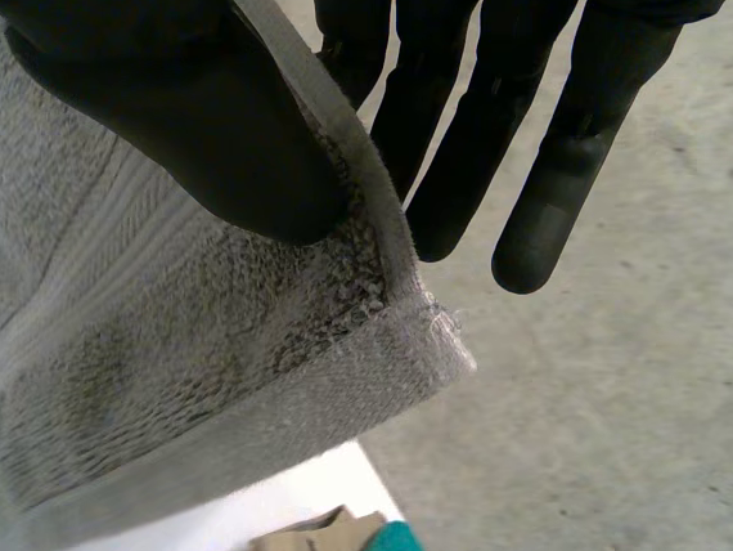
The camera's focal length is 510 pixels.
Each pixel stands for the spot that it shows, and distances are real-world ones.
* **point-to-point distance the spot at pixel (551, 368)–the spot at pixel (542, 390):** 31 mm
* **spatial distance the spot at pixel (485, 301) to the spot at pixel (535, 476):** 238 mm
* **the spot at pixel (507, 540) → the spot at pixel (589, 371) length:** 259 mm
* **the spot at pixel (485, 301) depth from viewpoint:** 677 mm
